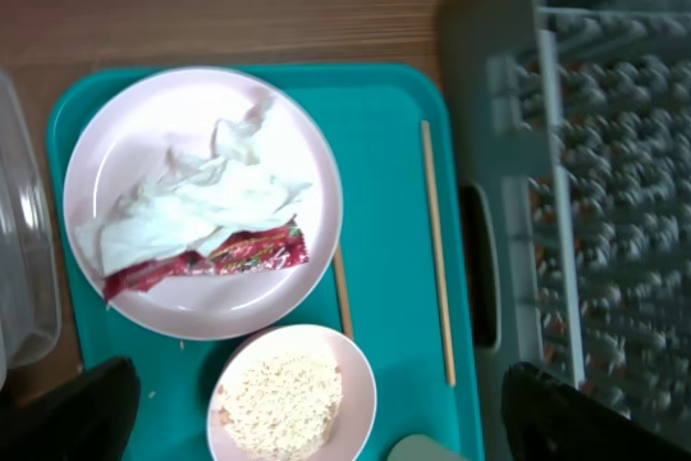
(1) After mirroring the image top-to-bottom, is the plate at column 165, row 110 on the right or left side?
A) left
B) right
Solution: A
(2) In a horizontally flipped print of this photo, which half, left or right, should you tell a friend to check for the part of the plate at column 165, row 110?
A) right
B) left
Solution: A
